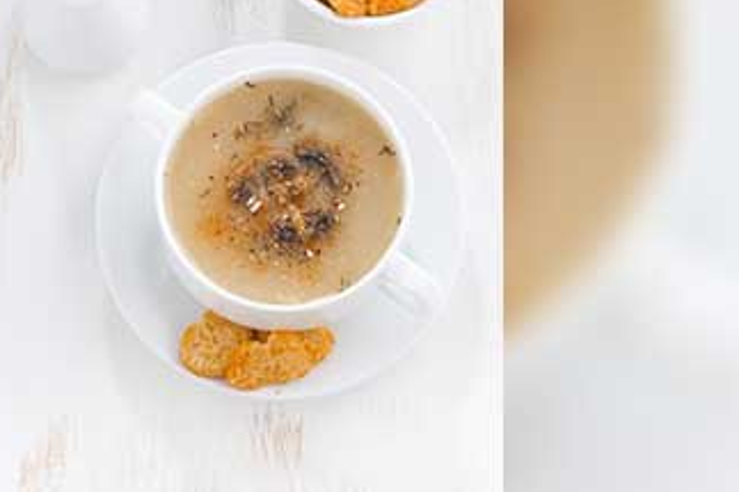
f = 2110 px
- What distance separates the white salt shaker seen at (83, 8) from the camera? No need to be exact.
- About 94 cm.
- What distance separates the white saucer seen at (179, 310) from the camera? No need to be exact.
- About 96 cm.
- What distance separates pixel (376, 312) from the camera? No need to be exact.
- About 96 cm.
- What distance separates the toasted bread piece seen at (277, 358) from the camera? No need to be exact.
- About 94 cm.
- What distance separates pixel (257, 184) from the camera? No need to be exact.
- About 93 cm.
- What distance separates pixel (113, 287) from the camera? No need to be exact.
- About 96 cm.
